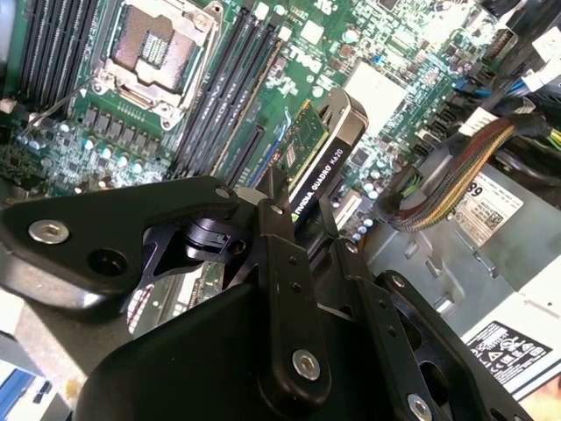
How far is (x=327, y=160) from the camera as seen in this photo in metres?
0.132

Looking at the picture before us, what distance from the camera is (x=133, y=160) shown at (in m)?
0.294

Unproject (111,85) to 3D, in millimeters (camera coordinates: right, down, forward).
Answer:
(-128, -95, 262)

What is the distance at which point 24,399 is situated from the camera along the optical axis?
1.173ft

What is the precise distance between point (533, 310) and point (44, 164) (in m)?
0.368

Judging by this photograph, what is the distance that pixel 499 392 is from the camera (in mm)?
84

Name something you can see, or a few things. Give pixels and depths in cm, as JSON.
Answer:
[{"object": "motherboard", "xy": [386, 88], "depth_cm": 26.5}]

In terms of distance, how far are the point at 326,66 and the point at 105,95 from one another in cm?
17.3

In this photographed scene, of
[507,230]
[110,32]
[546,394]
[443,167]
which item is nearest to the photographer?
[507,230]

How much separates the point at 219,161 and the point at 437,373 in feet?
0.781

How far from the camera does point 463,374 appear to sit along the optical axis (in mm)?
87

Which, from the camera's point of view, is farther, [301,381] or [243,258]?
[243,258]

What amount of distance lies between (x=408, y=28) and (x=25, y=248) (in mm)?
275

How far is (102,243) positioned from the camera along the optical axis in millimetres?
68

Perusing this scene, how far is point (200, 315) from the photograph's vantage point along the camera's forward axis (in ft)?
0.233

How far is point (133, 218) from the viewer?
79mm

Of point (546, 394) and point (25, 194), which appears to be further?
point (546, 394)

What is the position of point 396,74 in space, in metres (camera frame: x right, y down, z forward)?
(0.090, -0.104, 0.266)
